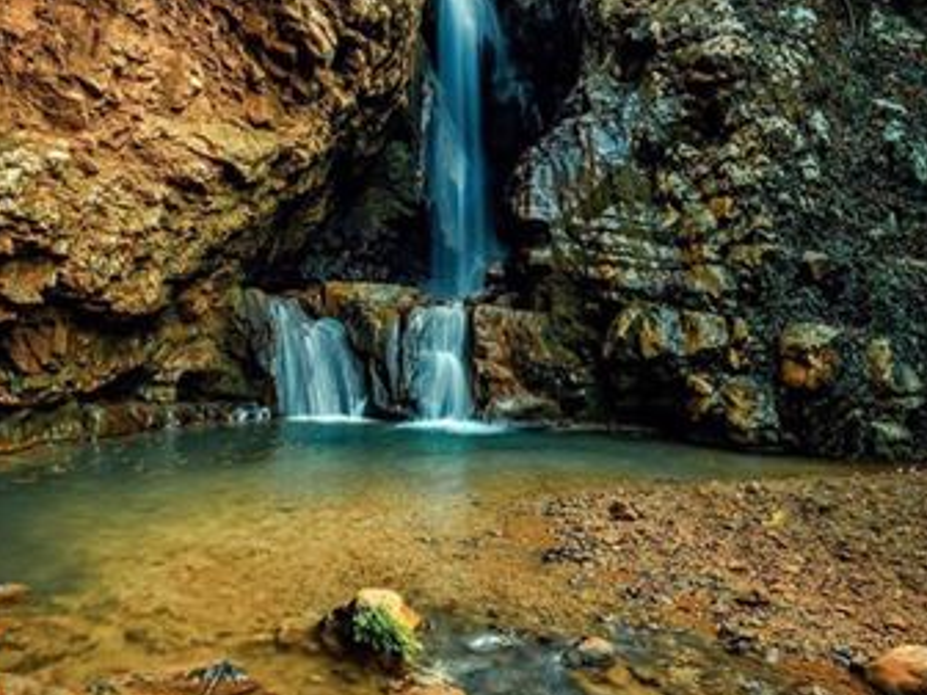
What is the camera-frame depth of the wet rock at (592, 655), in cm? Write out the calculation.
Edges: (566, 653), (618, 653)
Actual size across the view ≈ 25.7 cm
Size in pixels = 618 − 566 = 52 px
Focal length ≈ 700 px
Depth = focal length × actual size ÷ size in pixels = 700 × 25.7 ÷ 52 = 346.0 cm
